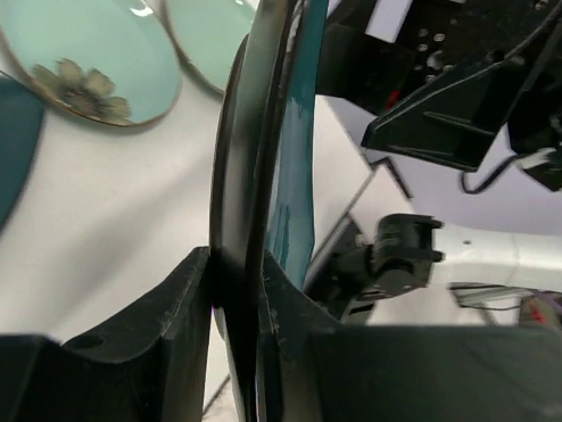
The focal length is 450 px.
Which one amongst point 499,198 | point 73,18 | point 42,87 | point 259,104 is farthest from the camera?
point 499,198

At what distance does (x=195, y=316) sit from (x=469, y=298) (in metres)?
0.83

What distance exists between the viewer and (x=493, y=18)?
25.1 centimetres

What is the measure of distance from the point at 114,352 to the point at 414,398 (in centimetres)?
4.8

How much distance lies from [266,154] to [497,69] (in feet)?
0.60

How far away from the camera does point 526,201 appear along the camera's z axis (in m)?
0.77

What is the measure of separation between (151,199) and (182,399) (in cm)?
39.0

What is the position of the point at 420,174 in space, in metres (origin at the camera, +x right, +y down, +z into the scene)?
(0.254, -0.067, 0.833)

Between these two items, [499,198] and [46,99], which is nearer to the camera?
[46,99]

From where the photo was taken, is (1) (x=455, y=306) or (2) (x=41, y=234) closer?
(2) (x=41, y=234)

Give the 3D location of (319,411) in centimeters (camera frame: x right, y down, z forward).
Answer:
(0.3, 1.5, 3.3)

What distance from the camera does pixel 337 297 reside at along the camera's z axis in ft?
1.95

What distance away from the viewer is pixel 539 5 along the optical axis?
0.23 meters

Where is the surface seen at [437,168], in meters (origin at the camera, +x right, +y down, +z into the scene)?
(0.278, -0.075, 0.813)

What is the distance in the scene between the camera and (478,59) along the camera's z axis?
0.24 metres

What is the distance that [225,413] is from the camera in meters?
0.43

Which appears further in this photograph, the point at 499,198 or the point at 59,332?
the point at 499,198

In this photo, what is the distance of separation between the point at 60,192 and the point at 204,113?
0.22m

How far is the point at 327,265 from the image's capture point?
609 millimetres

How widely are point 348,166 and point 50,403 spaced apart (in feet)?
2.40

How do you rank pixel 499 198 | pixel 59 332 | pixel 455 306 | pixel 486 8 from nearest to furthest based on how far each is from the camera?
pixel 486 8 < pixel 59 332 < pixel 499 198 < pixel 455 306

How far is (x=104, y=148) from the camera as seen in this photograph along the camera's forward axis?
1.415ft

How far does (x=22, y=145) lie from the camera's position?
0.35 m
